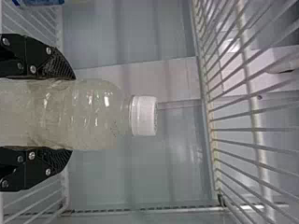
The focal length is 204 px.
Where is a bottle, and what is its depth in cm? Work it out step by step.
Pixel: (98, 114)
Opposite edges: (63, 80), (63, 148)
Apparent size = 148 - 80 = 68 px
Real size ≈ 5.0 cm
Depth = focal length * real size / apparent size = 204 * 5.0 / 68 = 15.0 cm
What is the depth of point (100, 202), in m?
0.39
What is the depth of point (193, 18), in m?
0.40
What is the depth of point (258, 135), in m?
0.20
